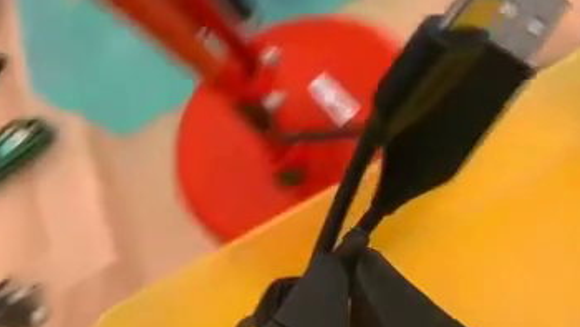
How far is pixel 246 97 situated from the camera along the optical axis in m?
0.212

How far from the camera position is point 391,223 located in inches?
10.13

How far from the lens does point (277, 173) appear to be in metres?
0.259

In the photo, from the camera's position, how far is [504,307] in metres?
0.226

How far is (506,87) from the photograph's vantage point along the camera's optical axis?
113 mm

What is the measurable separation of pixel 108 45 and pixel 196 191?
0.180 metres

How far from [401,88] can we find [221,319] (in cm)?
18.0

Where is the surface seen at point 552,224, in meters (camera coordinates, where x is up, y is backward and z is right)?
(-0.027, -0.235, 0.116)

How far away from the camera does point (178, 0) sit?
17.7cm

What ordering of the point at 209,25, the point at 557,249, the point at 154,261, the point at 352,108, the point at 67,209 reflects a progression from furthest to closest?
1. the point at 67,209
2. the point at 154,261
3. the point at 352,108
4. the point at 557,249
5. the point at 209,25

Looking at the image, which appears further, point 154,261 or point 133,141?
point 133,141

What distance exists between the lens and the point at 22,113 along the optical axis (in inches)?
15.94

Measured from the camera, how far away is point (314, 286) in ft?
0.278

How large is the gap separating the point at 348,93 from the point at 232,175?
7.2 centimetres

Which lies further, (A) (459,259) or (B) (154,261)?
(B) (154,261)

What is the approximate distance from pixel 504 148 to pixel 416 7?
111 mm

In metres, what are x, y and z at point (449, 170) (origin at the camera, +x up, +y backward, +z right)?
(-0.002, -0.123, 0.037)
